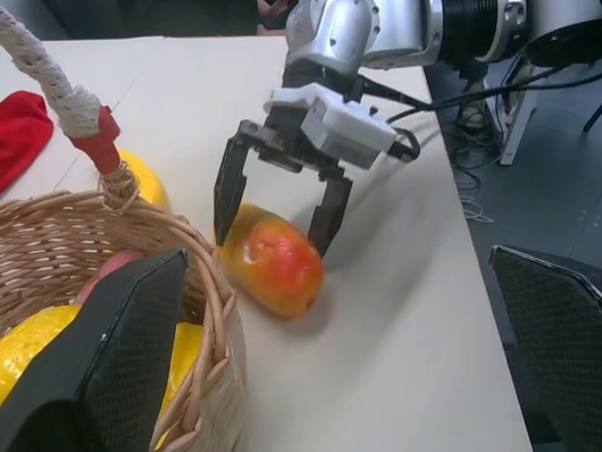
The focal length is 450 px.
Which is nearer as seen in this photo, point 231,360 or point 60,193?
point 231,360

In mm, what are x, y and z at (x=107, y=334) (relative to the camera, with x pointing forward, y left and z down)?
(64, 28, 16)

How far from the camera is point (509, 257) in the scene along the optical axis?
0.10 m

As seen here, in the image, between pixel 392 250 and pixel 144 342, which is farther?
pixel 392 250

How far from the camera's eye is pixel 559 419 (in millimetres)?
79

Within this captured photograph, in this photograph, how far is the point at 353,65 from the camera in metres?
0.30

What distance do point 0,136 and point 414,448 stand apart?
53.0 centimetres

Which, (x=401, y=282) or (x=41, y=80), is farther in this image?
(x=401, y=282)

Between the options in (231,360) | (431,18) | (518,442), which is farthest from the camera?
(431,18)

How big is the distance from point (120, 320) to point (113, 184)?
0.20 metres

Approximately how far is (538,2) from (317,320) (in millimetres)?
275

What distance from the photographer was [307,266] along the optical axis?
12.14 inches

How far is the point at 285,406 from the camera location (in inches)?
11.10

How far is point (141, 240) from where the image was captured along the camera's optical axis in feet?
0.91

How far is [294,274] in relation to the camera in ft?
1.00

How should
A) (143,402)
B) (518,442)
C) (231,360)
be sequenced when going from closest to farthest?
(143,402) → (231,360) → (518,442)

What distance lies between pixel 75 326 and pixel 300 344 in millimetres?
259

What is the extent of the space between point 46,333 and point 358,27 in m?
0.26

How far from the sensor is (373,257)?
369 mm

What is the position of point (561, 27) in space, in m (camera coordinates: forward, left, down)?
(0.310, -0.176, -0.134)

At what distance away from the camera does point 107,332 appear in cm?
6.4

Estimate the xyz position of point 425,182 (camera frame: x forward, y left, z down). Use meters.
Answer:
(0.433, -0.116, -0.041)
